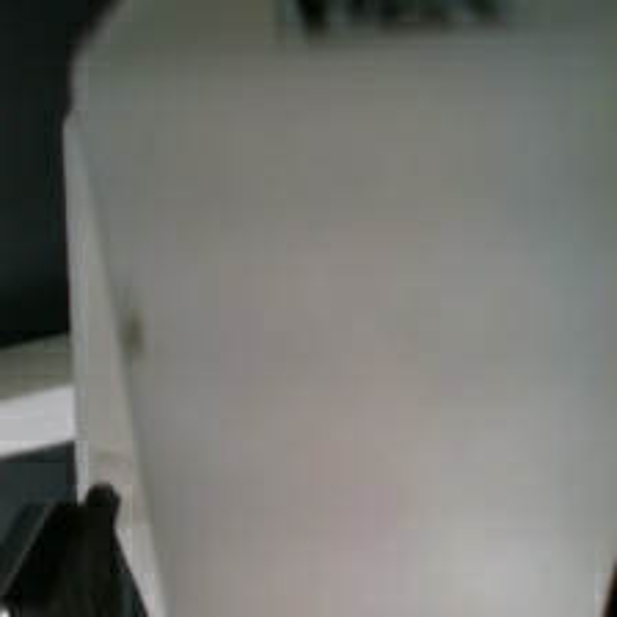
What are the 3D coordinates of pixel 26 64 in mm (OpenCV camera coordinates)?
(-132, -62, 201)

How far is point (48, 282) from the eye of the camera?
0.771 ft

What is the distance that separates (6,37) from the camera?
0.642 ft

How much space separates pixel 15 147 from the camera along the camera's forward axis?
0.691ft

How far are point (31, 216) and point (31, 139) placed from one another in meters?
0.024

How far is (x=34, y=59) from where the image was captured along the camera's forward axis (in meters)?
0.201

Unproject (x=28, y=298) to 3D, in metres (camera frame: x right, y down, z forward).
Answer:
(-0.154, -0.001, 0.237)

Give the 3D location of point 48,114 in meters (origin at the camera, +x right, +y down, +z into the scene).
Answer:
(-0.127, -0.051, 0.209)

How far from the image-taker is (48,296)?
0.780 ft

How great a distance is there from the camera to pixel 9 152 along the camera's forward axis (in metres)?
0.211

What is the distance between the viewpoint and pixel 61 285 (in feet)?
0.772

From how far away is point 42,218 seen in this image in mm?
224

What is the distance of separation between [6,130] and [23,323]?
2.55 inches

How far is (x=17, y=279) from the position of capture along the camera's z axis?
232mm
